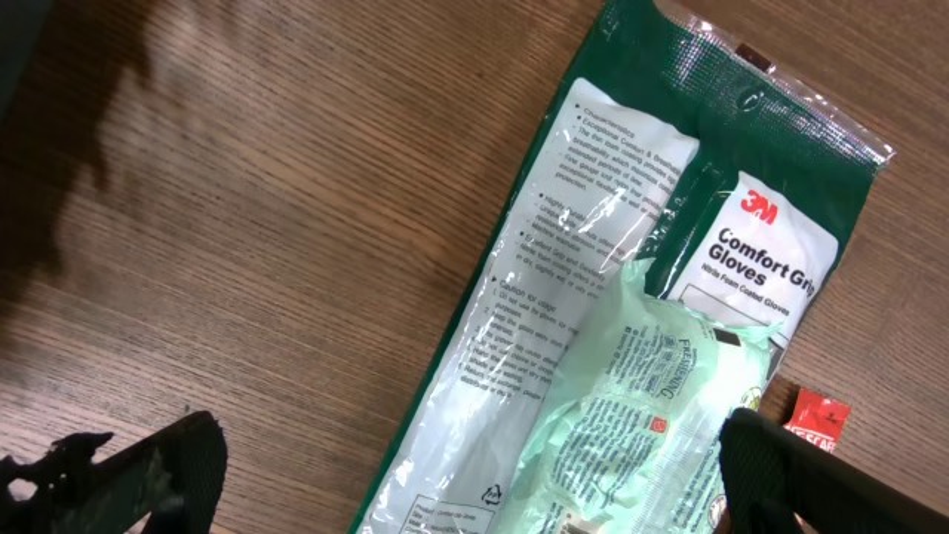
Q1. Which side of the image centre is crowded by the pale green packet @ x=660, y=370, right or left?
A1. Right.

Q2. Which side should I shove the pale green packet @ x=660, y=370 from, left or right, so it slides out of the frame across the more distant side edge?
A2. Right.

